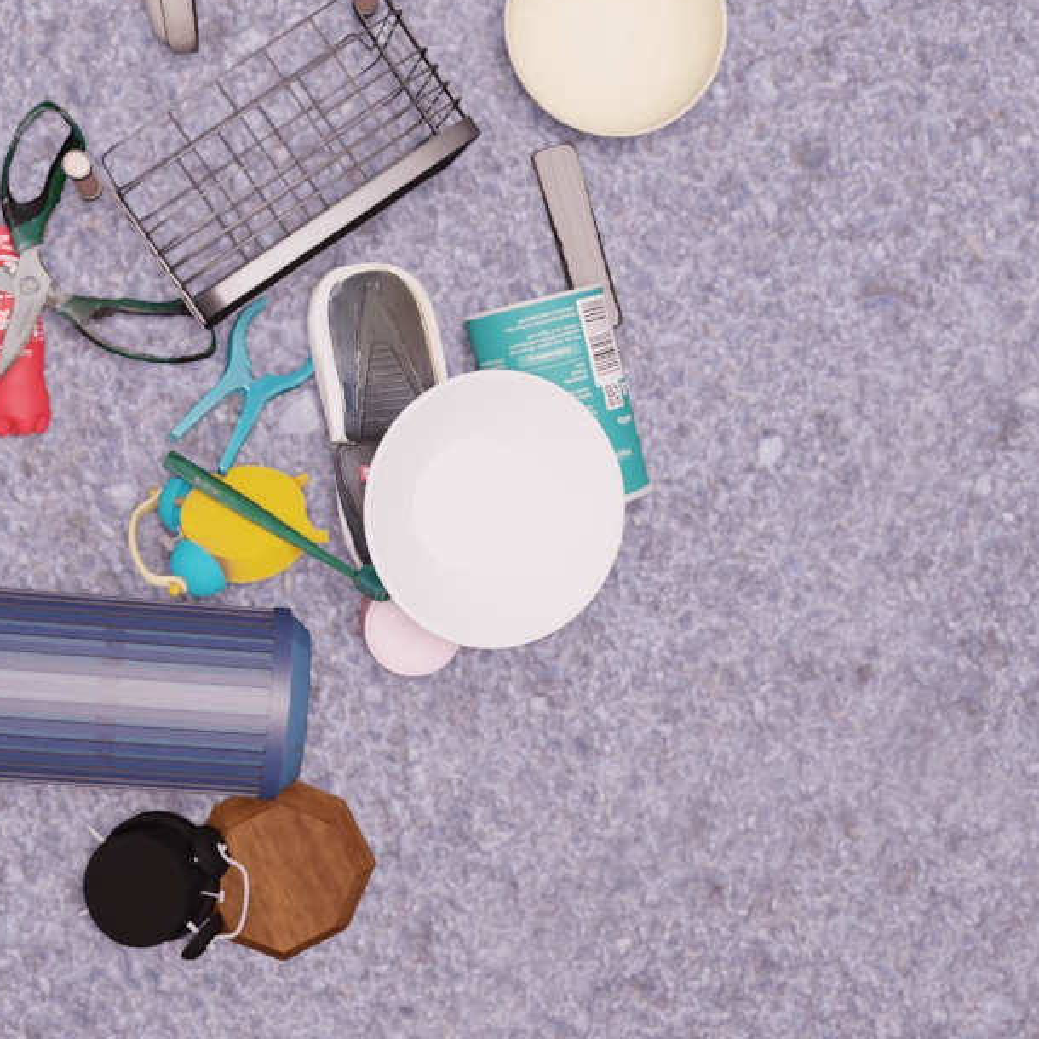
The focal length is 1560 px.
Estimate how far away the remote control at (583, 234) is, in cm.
110.8
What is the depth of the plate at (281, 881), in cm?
110.1
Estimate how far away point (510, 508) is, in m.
0.98
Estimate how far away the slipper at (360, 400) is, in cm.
103.9
